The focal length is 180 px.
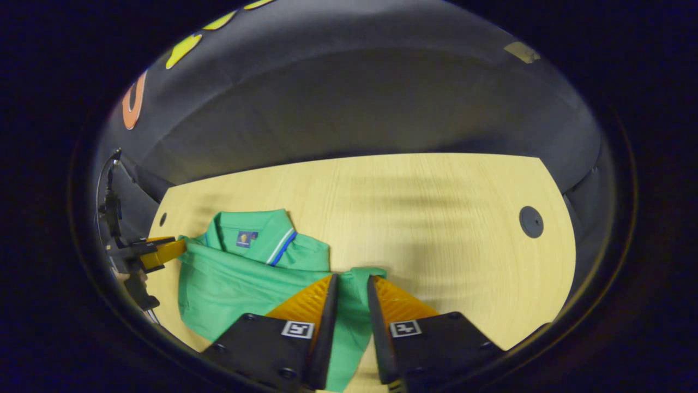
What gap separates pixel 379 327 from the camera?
0.065 metres

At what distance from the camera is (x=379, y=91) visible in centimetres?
18.0

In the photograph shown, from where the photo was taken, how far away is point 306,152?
288 mm

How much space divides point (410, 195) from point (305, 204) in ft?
0.487

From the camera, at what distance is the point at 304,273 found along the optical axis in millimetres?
180

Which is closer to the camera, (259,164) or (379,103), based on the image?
(379,103)

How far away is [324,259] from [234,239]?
6.15 inches

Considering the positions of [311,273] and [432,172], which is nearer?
[311,273]

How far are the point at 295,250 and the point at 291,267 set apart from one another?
0.082 ft

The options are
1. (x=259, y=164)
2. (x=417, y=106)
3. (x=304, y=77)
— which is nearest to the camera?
(x=304, y=77)

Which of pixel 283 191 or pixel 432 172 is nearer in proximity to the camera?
pixel 432 172

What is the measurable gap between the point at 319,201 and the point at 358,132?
130 millimetres

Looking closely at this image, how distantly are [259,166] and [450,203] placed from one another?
348 mm

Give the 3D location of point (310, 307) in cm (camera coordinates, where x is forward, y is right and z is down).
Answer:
(8.7, -2.4, 7.3)

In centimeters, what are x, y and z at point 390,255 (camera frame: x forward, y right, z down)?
(18.3, 4.4, 6.8)

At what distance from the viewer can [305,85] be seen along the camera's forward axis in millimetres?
172

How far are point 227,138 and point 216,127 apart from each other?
0.113ft

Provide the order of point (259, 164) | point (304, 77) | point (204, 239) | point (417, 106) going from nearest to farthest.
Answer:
point (304, 77) < point (417, 106) < point (204, 239) < point (259, 164)

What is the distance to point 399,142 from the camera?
0.841 feet

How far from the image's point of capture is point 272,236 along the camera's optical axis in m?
0.213

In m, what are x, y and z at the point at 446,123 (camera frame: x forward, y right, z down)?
(0.207, 0.143, -0.131)

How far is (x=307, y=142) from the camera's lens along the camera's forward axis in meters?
0.267

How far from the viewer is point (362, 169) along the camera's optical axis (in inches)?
10.73
